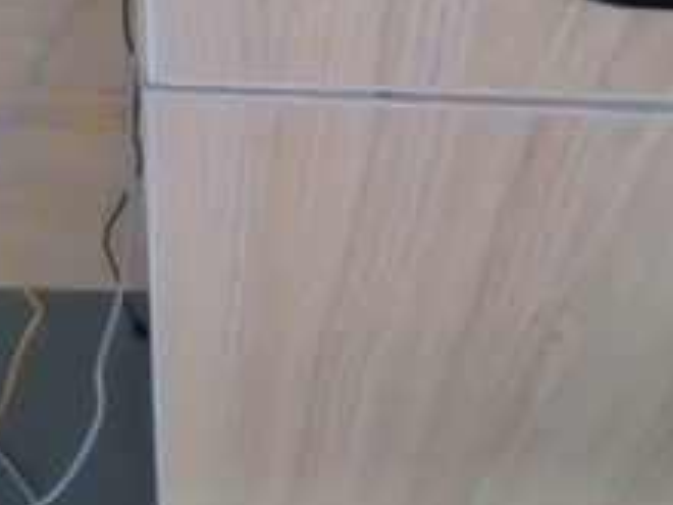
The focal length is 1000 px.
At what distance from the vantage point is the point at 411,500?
0.69 metres

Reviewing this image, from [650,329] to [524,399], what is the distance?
0.288 feet

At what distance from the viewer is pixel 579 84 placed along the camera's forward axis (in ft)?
1.43

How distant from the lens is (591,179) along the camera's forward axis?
47.2 centimetres

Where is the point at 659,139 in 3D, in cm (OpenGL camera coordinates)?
(14.6, 5.1, -45.7)

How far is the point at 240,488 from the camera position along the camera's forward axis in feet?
2.19

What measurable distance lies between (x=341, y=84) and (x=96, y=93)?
0.63m

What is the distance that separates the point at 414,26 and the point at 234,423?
0.972 ft

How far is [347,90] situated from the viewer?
0.43 metres

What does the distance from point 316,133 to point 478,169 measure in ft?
0.26

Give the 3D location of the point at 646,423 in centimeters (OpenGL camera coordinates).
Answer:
(19.1, -10.5, -63.8)

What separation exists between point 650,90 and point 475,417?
250 millimetres

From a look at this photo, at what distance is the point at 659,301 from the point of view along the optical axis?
0.54 meters

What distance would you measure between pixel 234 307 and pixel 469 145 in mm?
152

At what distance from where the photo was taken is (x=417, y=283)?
1.697 ft

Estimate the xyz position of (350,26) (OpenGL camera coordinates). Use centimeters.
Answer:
(0.6, 9.1, -39.8)

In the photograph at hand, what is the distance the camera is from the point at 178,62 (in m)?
0.41

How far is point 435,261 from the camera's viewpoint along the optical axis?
1.658ft
